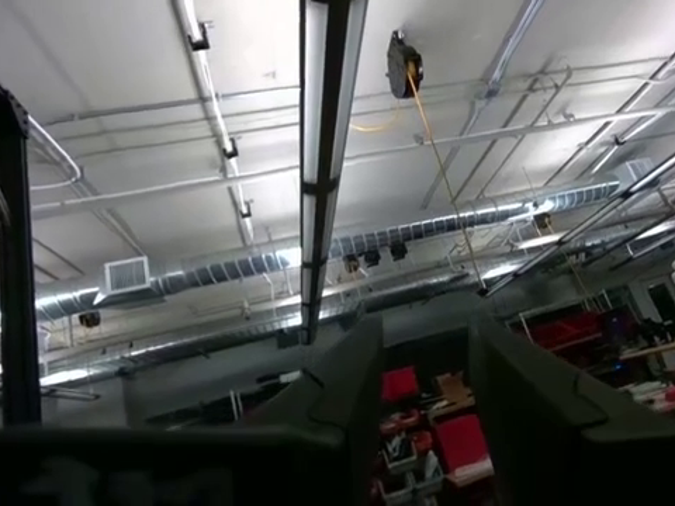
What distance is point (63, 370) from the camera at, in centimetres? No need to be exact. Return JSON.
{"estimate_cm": 497}
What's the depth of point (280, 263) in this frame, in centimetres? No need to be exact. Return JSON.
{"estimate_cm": 443}
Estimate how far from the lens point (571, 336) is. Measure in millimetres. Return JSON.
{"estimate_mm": 4670}
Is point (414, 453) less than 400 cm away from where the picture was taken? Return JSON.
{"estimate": true}
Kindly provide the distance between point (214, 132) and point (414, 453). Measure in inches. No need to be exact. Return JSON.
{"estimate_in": 91}
